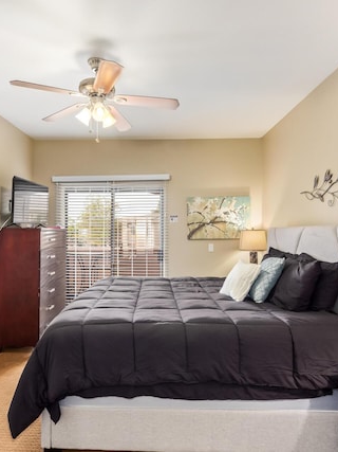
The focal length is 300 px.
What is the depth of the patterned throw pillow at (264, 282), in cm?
238.7
